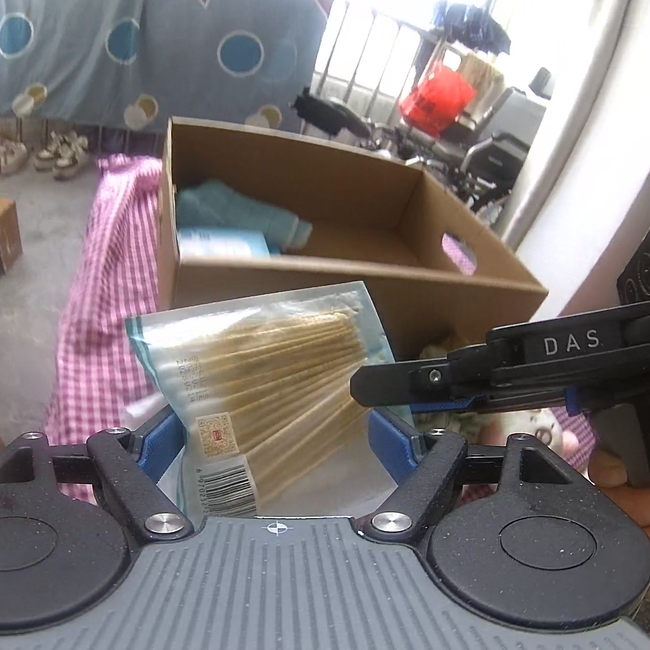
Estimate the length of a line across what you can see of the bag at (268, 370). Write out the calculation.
Physical size ≈ 6.9 cm
Edge pixels: (246, 298), (302, 476)
Apparent size = √((302 − 246)² + (476 − 298)²) = 187 px
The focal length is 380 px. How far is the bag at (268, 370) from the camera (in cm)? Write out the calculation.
Depth = focal length × physical size / apparent size = 380 × 6.9 / 187 = 14.0 cm
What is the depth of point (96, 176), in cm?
139.7
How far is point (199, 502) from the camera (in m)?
0.121
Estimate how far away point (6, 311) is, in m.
0.804
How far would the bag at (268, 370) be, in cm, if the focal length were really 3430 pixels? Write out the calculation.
Depth = focal length × physical size / apparent size = 3430 × 6.9 / 187 = 126.6 cm
